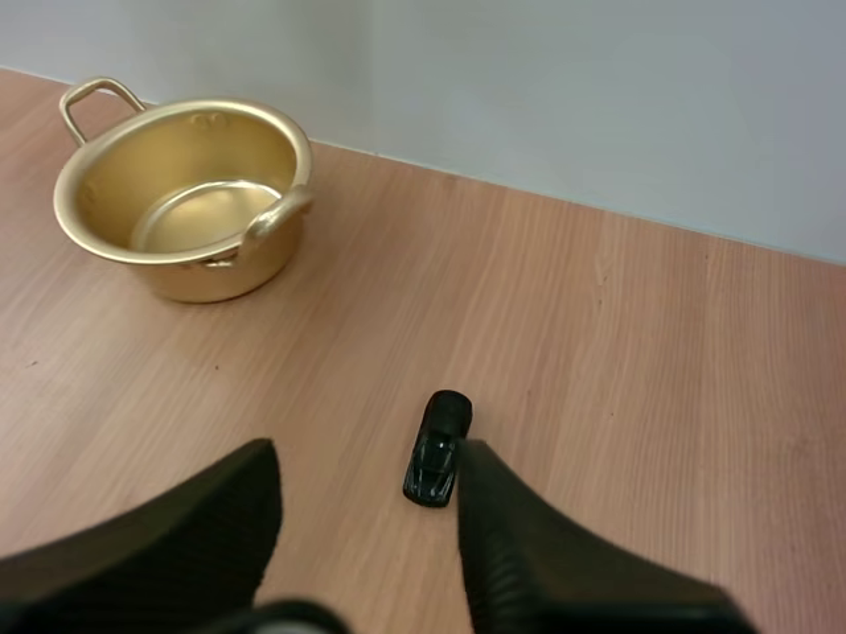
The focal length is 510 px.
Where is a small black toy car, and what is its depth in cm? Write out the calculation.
Pixel: (430, 476)
Opposite edges: (422, 505), (454, 392)
Apparent span = √((454 − 422)² + (505 − 392)²) = 117 px
True span ≈ 6.7 cm
Distance = focal length × true span / apparent span = 510 × 6.7 / 117 = 29.2 cm
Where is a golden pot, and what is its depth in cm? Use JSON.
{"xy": [189, 194], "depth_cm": 41.4}
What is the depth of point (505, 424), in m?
0.318
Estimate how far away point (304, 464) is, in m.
0.302
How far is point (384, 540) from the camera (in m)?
0.279
